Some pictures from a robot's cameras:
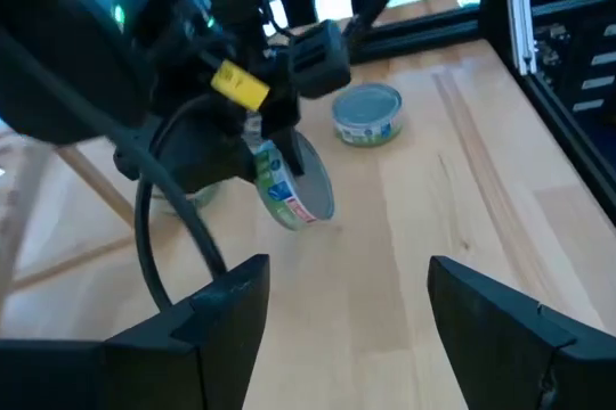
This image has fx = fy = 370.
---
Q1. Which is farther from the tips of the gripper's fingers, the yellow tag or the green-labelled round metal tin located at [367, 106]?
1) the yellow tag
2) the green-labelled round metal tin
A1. 2

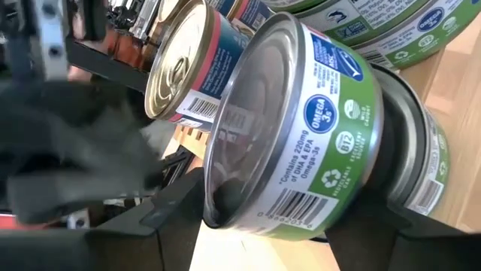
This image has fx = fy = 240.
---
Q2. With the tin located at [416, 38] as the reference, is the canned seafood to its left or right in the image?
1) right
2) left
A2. 2

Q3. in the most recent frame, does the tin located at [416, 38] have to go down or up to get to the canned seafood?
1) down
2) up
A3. 1

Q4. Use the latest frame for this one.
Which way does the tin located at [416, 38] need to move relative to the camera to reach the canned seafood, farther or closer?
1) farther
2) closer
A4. 2

